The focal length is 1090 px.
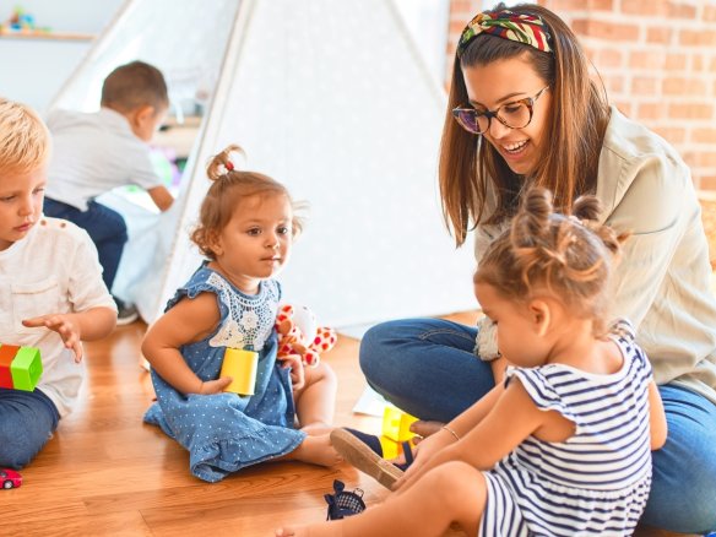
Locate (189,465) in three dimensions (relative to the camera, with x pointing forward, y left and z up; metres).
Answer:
(1.68, 0.26, -0.31)

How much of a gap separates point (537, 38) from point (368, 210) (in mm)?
1132

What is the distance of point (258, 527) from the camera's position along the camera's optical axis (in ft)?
4.88

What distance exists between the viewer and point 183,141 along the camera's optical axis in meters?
5.06

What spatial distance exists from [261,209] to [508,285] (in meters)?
0.62

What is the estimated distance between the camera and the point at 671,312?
156 cm

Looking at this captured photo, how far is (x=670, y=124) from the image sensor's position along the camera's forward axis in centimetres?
367

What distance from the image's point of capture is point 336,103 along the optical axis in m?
2.50

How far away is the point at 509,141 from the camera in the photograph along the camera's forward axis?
1.50 metres

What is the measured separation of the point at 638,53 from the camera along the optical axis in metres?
3.49

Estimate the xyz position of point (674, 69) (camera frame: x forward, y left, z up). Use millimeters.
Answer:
(3616, -1035, 652)

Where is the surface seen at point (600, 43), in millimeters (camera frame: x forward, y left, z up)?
(3380, -742, 690)

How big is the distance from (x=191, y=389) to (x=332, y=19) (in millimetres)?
1082

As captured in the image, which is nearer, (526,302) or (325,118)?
(526,302)

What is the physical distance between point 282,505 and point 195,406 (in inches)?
9.0

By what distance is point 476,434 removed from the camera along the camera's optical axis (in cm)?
127

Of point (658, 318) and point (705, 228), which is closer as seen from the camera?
point (658, 318)

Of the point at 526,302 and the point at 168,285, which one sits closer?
the point at 526,302

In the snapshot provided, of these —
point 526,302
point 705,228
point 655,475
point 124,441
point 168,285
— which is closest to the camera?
point 526,302

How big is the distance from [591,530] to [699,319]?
44 cm

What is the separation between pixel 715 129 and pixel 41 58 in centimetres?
324

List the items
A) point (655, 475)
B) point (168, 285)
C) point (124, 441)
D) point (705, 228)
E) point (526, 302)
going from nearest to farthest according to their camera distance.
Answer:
point (526, 302)
point (655, 475)
point (124, 441)
point (168, 285)
point (705, 228)

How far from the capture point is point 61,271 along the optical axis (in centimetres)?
173
